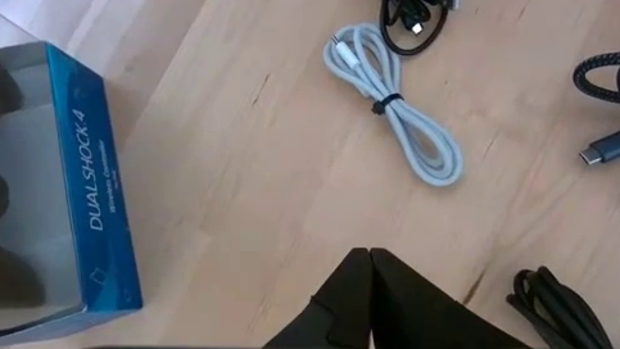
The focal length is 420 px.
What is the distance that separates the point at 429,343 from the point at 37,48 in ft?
0.98

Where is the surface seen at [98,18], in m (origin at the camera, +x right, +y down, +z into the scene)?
(-0.166, -0.122, 0.339)

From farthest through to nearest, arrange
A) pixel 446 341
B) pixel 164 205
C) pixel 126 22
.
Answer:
pixel 126 22 → pixel 164 205 → pixel 446 341

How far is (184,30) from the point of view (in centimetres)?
31.4

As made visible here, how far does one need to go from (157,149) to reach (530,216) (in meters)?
0.24

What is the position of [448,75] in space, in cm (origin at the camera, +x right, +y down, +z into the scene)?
(8.4, -6.0, 25.2)

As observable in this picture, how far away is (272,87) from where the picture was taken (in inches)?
11.05

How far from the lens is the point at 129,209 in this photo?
0.28 meters

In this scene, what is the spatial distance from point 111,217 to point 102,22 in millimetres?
168

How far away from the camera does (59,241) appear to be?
0.746 feet

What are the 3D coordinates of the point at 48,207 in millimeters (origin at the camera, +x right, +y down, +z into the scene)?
(-145, 18, 233)

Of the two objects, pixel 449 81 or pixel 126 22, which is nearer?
pixel 449 81

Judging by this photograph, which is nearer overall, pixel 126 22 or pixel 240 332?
pixel 240 332

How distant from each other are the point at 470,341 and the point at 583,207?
0.645 feet

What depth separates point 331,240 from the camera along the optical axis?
0.798ft

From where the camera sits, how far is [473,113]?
9.52 inches

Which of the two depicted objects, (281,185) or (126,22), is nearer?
(281,185)

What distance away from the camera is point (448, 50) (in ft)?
0.84

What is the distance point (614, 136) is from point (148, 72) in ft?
0.98

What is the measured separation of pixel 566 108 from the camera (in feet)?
0.75

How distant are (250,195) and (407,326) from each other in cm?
20.6

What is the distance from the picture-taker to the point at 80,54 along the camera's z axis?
0.33m

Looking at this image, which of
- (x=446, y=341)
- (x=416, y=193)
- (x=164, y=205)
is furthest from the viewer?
(x=164, y=205)
